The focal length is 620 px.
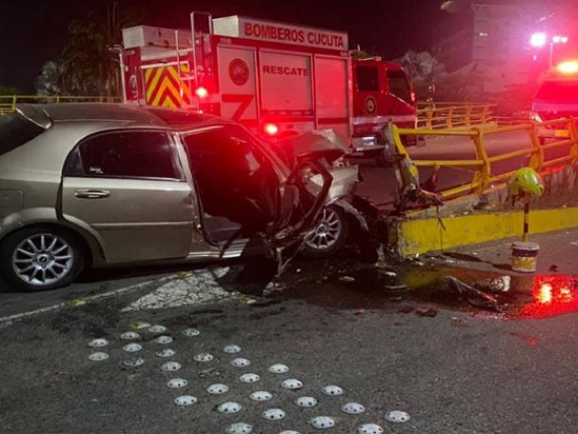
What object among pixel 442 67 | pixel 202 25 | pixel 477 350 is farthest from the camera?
pixel 442 67

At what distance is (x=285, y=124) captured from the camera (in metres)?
11.0

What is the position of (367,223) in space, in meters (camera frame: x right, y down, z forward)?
(0.85, 0.07, 6.66)

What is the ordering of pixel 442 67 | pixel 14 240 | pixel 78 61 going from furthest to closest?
1. pixel 442 67
2. pixel 78 61
3. pixel 14 240

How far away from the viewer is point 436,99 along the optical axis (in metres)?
47.5

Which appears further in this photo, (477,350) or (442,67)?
(442,67)

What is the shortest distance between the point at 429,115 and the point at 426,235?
1775 cm

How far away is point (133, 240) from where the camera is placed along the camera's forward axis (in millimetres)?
5357

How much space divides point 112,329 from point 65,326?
36cm

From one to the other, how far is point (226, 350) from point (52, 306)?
67.6 inches

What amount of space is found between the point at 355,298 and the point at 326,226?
1234mm

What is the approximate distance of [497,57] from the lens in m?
53.4

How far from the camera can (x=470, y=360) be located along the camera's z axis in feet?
13.2

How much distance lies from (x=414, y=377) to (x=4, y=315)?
10.3 feet

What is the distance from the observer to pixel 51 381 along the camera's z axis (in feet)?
12.1

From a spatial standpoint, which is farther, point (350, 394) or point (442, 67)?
point (442, 67)

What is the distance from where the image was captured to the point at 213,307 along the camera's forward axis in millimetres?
5038

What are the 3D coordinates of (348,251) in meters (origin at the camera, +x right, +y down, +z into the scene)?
(0.66, 0.38, 6.72)

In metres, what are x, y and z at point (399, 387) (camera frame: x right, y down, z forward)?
(0.65, 1.00, 3.62)

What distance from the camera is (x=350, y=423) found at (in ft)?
10.5

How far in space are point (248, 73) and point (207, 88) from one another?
2.80ft

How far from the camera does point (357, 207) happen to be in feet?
22.4

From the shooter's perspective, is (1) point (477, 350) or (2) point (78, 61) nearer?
(1) point (477, 350)
